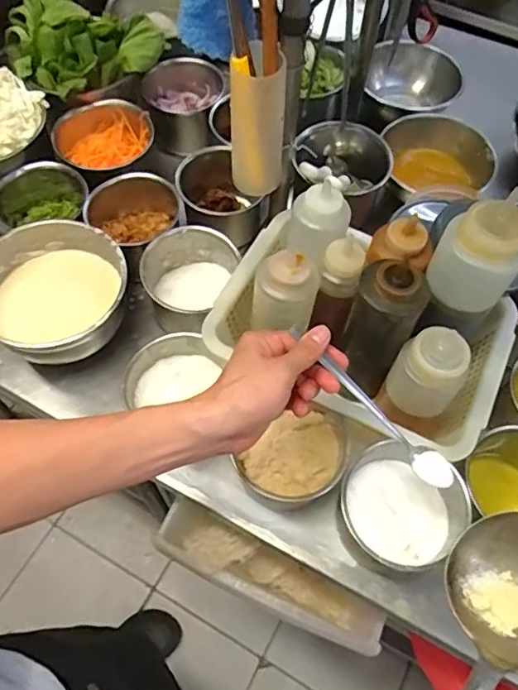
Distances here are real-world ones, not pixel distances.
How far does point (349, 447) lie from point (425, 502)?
0.101 m

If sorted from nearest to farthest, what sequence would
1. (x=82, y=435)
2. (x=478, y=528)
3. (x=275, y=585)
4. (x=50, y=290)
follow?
(x=82, y=435)
(x=478, y=528)
(x=50, y=290)
(x=275, y=585)

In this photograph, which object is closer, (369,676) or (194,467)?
(194,467)

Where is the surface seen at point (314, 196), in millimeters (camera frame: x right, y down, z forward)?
(58, -156, 573)

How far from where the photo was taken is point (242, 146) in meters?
0.602

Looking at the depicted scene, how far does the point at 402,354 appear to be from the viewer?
0.549 m

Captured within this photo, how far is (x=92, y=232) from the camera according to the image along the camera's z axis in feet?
2.184

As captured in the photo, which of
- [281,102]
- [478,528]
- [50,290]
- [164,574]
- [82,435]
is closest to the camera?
[82,435]

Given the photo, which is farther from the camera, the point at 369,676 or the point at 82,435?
the point at 369,676

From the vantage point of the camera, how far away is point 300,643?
4.221 ft

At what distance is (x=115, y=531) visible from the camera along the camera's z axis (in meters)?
1.411

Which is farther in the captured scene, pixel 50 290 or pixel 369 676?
pixel 369 676

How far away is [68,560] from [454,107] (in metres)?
1.386

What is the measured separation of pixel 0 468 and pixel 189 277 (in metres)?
0.401

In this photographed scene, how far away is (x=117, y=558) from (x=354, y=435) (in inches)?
40.28

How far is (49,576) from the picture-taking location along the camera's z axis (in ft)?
4.390

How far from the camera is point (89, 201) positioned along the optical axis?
0.708 m

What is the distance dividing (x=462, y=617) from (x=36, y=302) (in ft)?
1.855

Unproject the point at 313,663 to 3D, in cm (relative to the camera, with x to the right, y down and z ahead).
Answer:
(12.5, 73.5, 125.9)

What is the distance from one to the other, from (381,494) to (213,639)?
3.127ft

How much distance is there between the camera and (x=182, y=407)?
1.345 ft

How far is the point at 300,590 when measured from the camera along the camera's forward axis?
0.764 metres

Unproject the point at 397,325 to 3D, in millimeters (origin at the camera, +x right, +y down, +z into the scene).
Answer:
(135, -19, 531)
